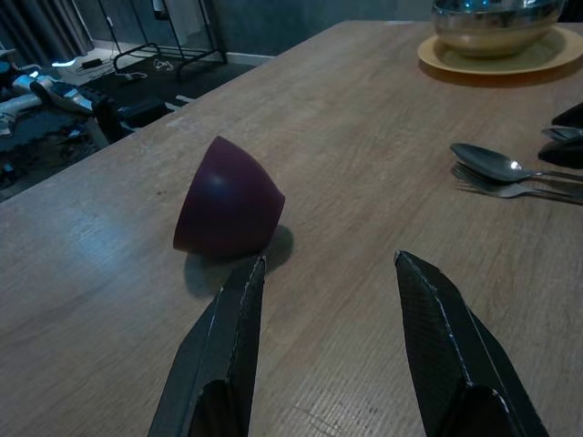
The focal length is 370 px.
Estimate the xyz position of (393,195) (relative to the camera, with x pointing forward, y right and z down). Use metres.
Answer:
(0.289, 0.077, -0.016)

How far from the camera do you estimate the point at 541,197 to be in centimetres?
26.0

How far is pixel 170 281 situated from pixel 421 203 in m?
0.189

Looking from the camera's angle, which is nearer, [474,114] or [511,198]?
[511,198]

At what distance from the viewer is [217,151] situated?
23.8 centimetres

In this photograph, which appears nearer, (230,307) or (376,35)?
(230,307)

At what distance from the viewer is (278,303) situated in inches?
8.94

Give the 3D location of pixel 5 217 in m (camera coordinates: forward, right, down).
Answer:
(0.362, -0.286, 0.001)

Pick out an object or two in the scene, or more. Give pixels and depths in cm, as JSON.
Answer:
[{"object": "cup", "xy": [228, 201], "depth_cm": 22.8}]

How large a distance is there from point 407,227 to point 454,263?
0.043 m

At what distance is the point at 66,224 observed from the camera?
0.333 meters

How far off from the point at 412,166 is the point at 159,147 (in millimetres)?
283

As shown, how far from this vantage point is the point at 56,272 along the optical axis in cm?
28.4

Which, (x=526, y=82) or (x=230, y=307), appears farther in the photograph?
(x=526, y=82)

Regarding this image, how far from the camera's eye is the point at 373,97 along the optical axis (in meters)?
0.436

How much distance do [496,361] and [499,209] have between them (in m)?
0.216

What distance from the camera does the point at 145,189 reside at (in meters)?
0.359

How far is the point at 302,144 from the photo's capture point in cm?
38.0
